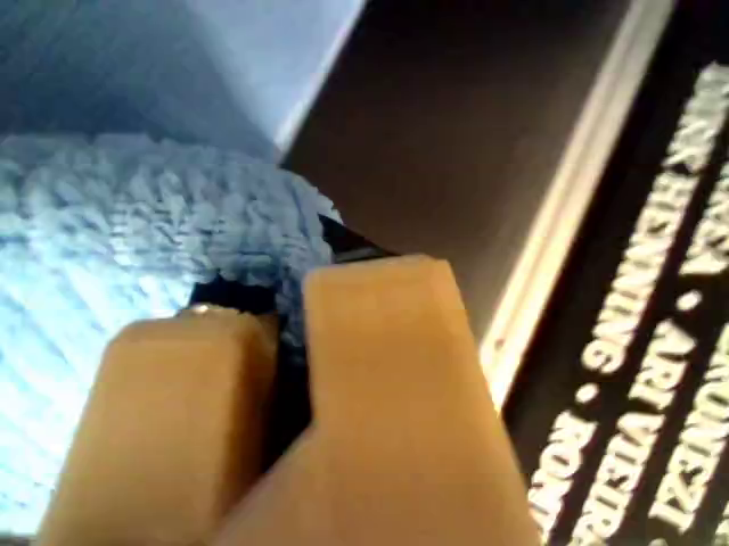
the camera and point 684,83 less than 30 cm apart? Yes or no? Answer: no
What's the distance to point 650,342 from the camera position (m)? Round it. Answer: 0.46 m
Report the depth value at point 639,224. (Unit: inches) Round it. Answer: 19 in
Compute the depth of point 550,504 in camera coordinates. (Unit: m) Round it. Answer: 0.47 m
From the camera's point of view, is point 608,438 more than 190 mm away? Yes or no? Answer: yes
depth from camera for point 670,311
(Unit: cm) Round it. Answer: 46 cm
